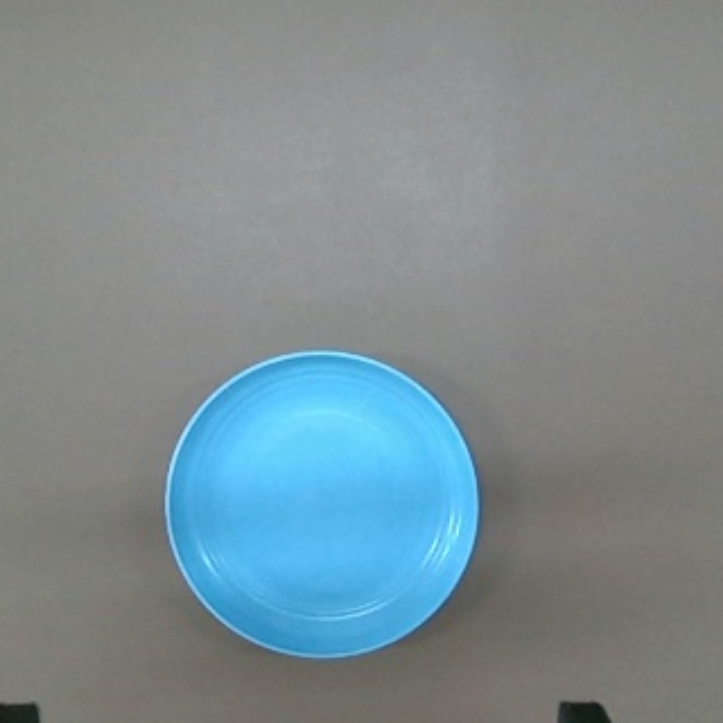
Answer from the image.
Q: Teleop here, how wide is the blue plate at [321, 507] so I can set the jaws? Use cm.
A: 19.7 cm.
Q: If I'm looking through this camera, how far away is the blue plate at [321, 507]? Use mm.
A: 571 mm.
